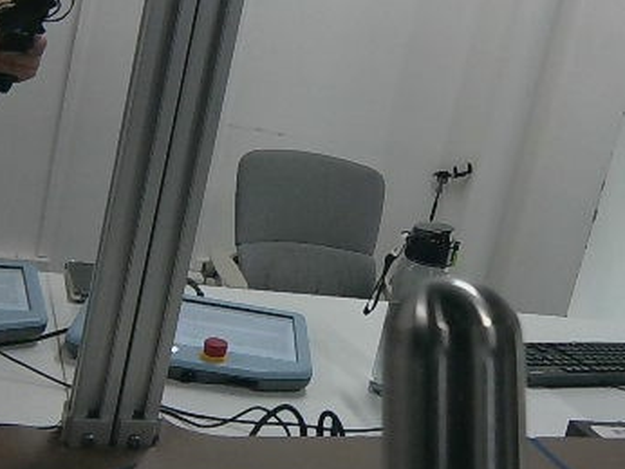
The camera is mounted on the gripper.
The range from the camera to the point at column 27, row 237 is 2.63 meters.
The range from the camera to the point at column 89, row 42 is 2.52 meters.
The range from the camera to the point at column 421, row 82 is 2.90 meters.
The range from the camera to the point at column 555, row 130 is 2.59 meters.
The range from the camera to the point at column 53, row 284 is 1.29 meters.
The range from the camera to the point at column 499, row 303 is 0.12 meters.
